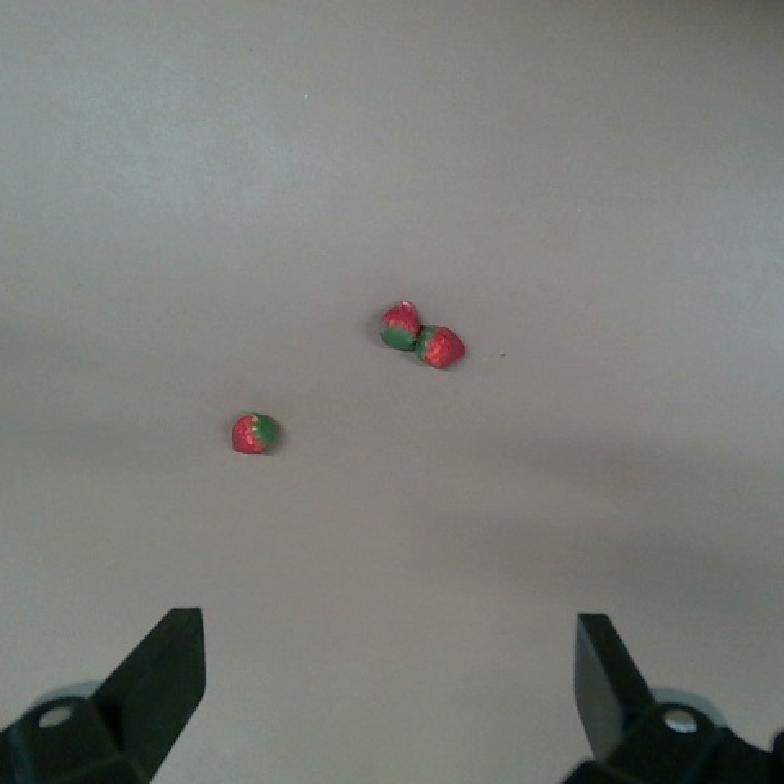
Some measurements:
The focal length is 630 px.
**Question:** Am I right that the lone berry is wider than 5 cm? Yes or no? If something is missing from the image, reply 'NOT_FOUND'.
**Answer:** No.

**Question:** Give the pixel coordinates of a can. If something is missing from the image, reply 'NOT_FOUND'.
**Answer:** NOT_FOUND

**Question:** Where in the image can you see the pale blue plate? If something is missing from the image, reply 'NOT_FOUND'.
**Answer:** NOT_FOUND

